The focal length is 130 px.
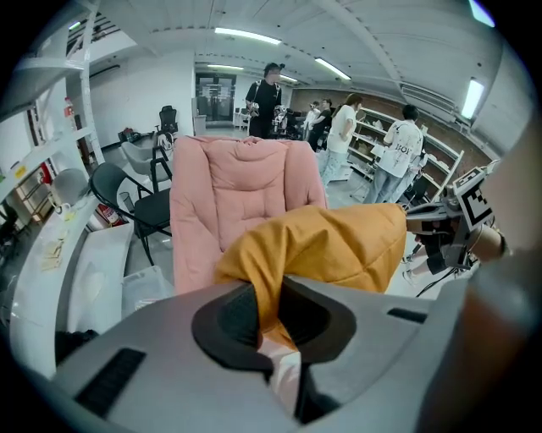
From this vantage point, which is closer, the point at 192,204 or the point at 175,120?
the point at 192,204

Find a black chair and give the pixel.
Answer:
(136, 204)

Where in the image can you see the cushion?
(339, 246)

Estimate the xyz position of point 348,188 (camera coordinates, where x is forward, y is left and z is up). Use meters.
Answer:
(2.415, -1.660, 0.552)

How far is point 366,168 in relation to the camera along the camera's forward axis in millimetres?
3214

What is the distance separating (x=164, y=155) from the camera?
1120mm

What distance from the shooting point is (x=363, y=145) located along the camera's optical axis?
303.6 centimetres

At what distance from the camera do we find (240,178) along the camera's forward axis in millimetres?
539

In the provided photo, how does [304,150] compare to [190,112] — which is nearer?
[304,150]

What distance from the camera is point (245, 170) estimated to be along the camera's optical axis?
534mm

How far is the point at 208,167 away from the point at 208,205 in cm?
16.5

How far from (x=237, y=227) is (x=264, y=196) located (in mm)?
199

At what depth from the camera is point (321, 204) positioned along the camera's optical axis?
56.4 centimetres

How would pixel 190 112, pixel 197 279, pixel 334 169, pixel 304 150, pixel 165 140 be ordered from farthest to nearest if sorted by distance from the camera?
1. pixel 190 112
2. pixel 165 140
3. pixel 334 169
4. pixel 304 150
5. pixel 197 279

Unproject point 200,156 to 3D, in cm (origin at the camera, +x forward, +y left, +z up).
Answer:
(44.6, 27.3, 23.2)

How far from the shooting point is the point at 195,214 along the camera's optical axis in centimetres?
41.7

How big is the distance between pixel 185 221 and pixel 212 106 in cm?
537.4

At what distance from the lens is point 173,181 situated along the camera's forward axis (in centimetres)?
38.1

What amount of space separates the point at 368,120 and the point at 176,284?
5028 mm
